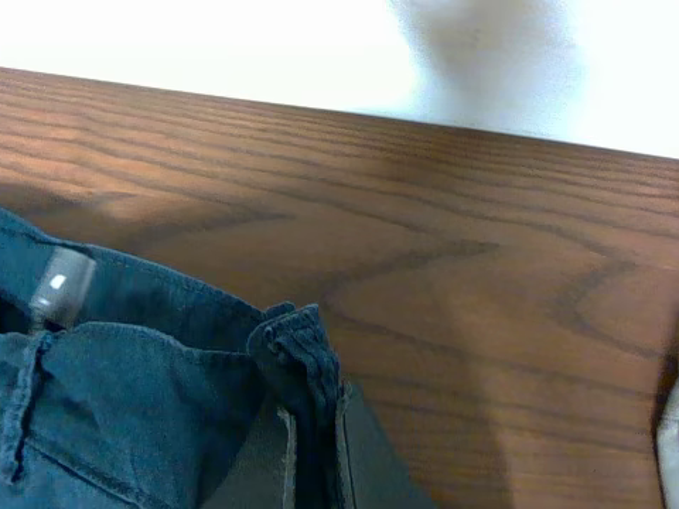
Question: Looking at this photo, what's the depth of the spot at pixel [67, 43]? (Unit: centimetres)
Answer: about 22.8 centimetres

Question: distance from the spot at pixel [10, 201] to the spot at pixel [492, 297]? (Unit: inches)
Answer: about 10.4 inches

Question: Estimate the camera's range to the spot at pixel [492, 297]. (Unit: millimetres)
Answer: about 248 millimetres

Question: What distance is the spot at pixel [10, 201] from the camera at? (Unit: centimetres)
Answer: about 23.6 centimetres

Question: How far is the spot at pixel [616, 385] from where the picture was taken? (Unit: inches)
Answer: about 9.6 inches

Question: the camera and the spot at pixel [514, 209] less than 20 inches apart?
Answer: yes

